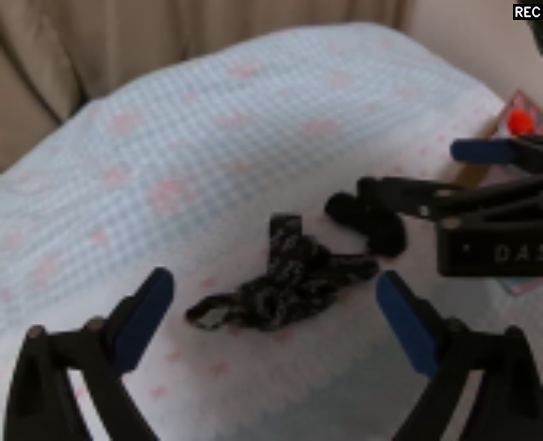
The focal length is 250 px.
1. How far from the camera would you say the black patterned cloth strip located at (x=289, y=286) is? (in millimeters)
176 mm.
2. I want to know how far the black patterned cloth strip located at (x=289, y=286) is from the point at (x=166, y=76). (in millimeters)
391 mm.
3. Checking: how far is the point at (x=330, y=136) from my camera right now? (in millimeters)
317 mm.
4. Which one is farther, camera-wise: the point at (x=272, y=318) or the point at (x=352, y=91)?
The point at (x=352, y=91).
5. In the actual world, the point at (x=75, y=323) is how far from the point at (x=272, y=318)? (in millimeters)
208 mm.
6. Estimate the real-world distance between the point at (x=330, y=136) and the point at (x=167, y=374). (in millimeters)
327 mm.
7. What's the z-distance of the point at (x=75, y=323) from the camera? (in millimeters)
188 mm.
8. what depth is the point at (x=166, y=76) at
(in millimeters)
353 mm.
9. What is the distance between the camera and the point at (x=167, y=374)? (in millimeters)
169 mm.
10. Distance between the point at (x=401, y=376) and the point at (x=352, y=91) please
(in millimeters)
403 mm.
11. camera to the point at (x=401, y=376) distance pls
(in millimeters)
158 mm.
